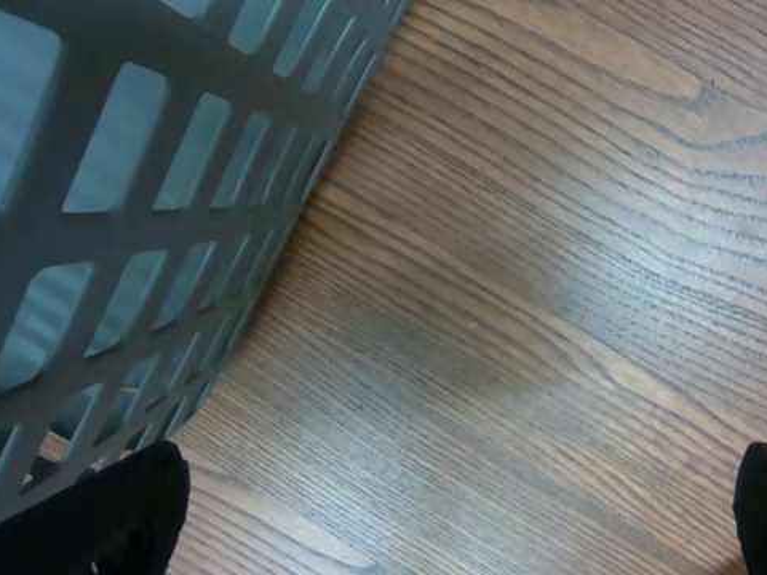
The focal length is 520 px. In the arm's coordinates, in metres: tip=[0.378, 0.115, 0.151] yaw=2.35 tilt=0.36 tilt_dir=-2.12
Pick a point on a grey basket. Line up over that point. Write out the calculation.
Grey basket: at (95, 264)
Going straight down, the gripper lands at: (482, 323)
Gap right in the image ≈ -0.069 m
Gap up in the image ≈ 0.037 m
Image right, in the arm's axes = (cos(yaw), sin(yaw)) = (cos(2.35), sin(2.35)) = (-0.703, 0.711)
Image up, in the arm's axes = (-sin(yaw), cos(yaw)) = (-0.711, -0.703)
Move = gap right × image right + gap up × image up = -0.069 × (-0.703, 0.711) + 0.037 × (-0.711, -0.703) = (0.022, -0.075) m
New position = tip + move = (0.378, 0.115) + (0.022, -0.075) = (0.400, 0.040) m
Distance to move = √(0.022² + (-0.075)²) = 0.078 m
Lined up to begin with (within 0.02 m)? 0.078 ≥ 0.02, so no
